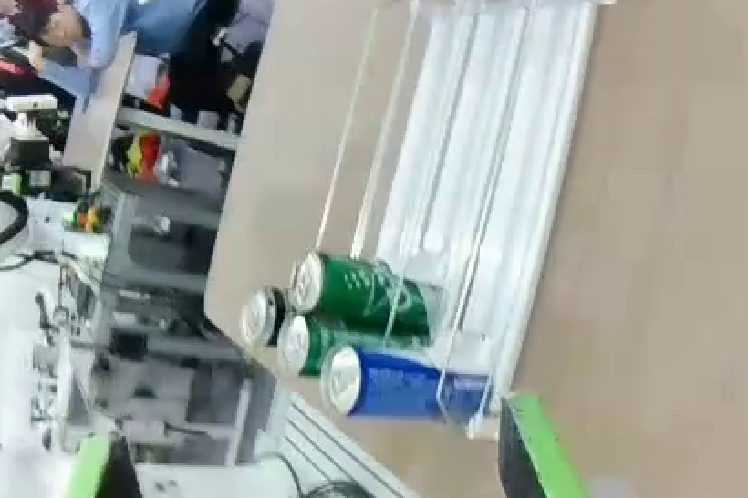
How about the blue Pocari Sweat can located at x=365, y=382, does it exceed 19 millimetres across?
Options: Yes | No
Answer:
Yes
